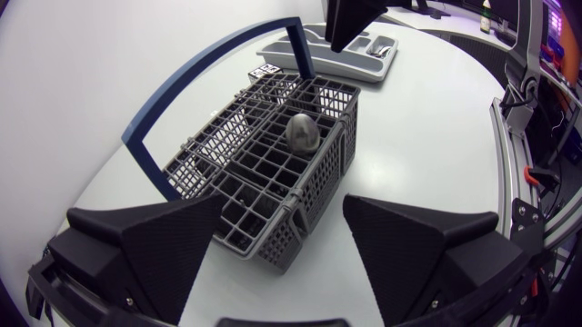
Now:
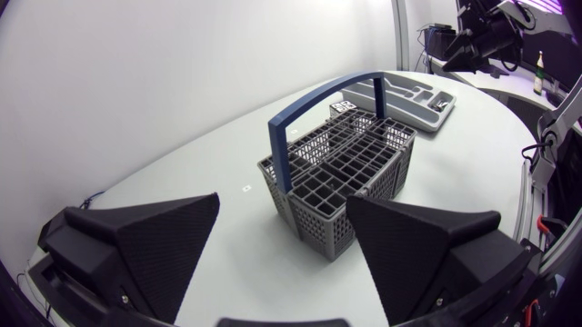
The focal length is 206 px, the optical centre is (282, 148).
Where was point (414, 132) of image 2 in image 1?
[356, 89]
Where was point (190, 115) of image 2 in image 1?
[106, 123]
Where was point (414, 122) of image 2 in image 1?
[353, 74]
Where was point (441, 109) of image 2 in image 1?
[383, 55]
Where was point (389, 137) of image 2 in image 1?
[323, 102]
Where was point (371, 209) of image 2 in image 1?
on the gripper
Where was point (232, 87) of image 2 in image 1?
[142, 79]
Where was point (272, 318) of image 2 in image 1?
out of view
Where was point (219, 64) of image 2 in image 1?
[123, 57]
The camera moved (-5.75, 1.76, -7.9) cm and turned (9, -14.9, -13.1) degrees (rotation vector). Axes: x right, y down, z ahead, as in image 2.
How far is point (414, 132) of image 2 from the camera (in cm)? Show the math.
In image 1: (356, 89)
Lens distortion: too large to triangulate
Depth by eye ~ 27.7 cm
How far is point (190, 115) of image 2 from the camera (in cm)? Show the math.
In image 1: (106, 123)
Lens distortion: too large to triangulate
Depth by eye ~ 67.9 cm
